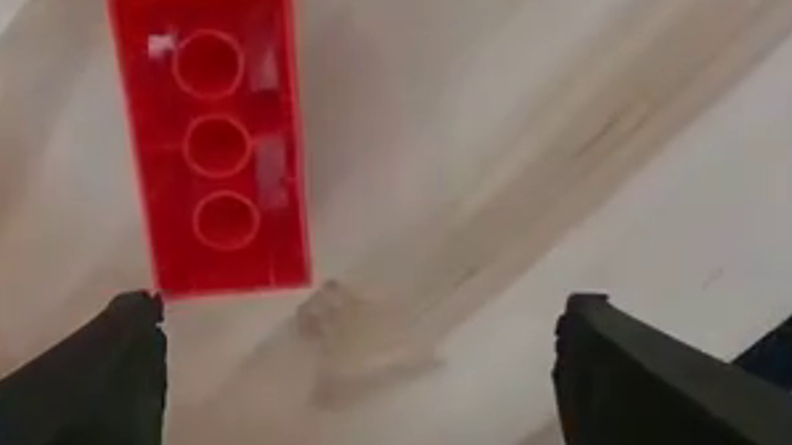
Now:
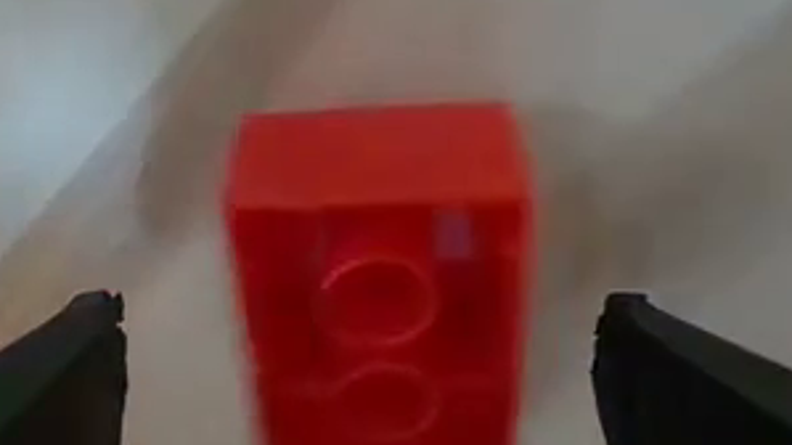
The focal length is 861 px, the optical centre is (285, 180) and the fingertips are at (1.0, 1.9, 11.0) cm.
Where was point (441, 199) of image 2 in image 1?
out of view
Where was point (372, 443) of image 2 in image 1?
[211, 179]
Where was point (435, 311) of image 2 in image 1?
[245, 70]
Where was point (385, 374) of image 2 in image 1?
[216, 121]
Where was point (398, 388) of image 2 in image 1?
[225, 132]
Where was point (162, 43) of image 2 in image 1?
out of view
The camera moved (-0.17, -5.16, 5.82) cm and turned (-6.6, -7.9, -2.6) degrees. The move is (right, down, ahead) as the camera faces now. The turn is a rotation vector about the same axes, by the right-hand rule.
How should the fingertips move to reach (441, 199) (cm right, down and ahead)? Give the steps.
In image 1: out of view, so can't triangulate
Estimated depth ≈ 8.6 cm
Right of the camera = (x - centre x) × depth / focal length = (441 - 285) × 8.6 / 861 = 1.6 cm
Down from the camera = (y - centre y) × depth / focal length = (199 - 180) × 8.6 / 861 = 0.2 cm
From the fingertips = (right, down, depth) - fingertips = (1.6, 0.2, 8.6) - (1.0, 1.9, 11.0) = (0.6, -1.7, -2.4) cm
Between the fingers? no
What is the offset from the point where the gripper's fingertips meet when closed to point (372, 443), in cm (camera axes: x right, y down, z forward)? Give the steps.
In image 1: (211, 179)
Lens distortion: small
Corrected for the turn = (211, 179) rotated by (6.6, 7.9, 2.6) degrees = (332, 79)
Shift in y = 79 - 443 = -364 px
Pixels from centre = 79 - 180 = -101 px
Depth = (focal length × move down - pixels from centre × move ahead) / shift = (861 × (-5.16) - (-101) × 5.82) / (-364) = (-4442.76 - (-587.82)) / (-364) = -3854.94 / (-364) = 10.6 cm
Right of the camera = (x - centre x) × depth / focal length = (372 - 285) × 10.6 / 861 = 1.1 cm
Down from the camera = (y - centre y) × depth / focal length = (443 - 180) × 10.6 / 861 = 3.2 cm
From the fingertips = (right, down, depth) - fingertips = (1.1, 3.2, 10.6) - (1.0, 1.9, 11.0) = (0.1, 1.3, -0.4) cm
Between the fingers? maybe
